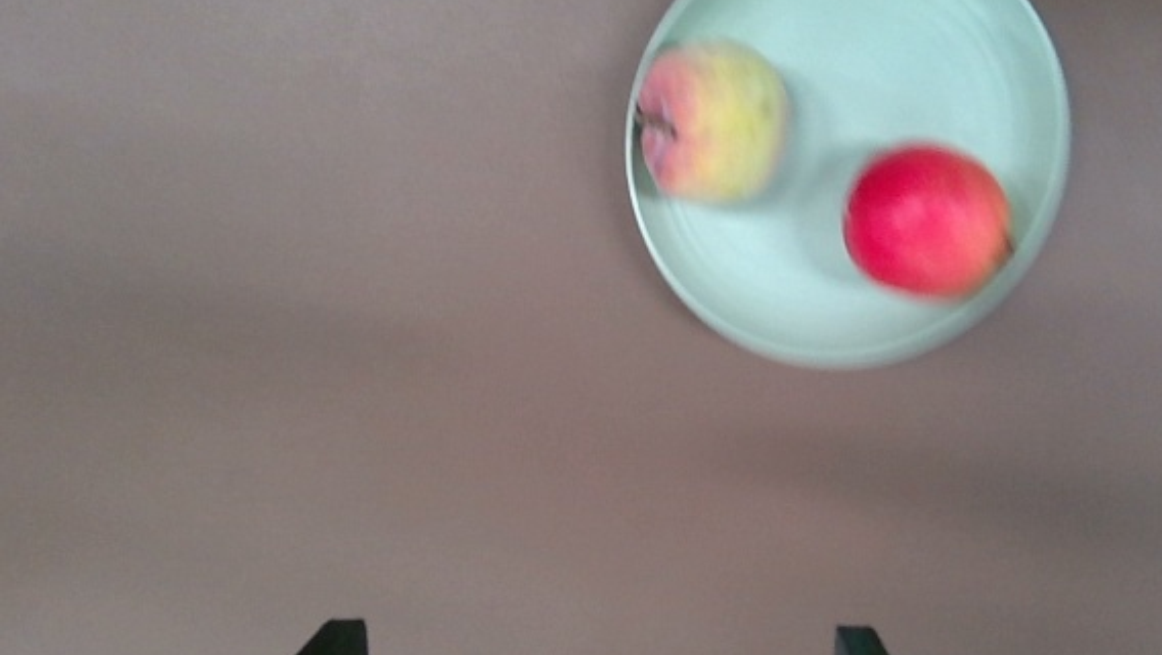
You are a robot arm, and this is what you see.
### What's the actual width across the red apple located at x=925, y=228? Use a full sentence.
A gripper closing on the red apple located at x=925, y=228 needs an opening of about 77 mm.

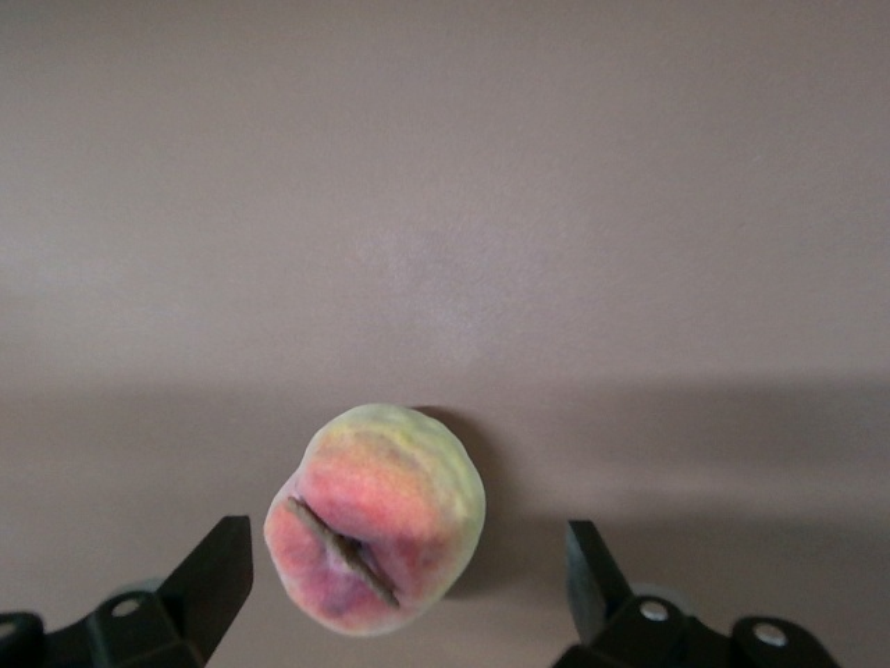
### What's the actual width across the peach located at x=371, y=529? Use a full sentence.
A gripper closing on the peach located at x=371, y=529 needs an opening of about 66 mm.

